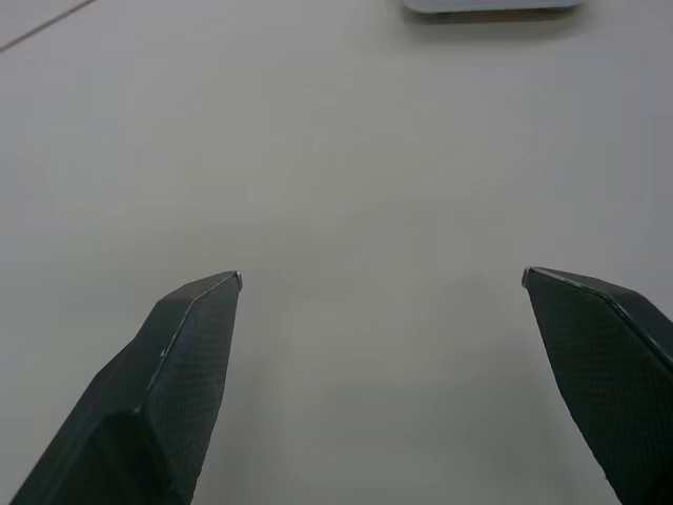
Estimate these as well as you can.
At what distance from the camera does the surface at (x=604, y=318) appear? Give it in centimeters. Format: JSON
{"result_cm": 7.1}
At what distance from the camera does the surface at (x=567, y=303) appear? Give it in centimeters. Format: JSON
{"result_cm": 8.3}
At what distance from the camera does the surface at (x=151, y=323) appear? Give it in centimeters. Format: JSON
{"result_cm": 6.8}
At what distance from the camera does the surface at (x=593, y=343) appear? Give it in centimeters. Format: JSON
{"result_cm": 7.4}
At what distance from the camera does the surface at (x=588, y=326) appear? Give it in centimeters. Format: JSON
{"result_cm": 7.5}
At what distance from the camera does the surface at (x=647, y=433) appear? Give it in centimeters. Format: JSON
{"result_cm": 6.1}
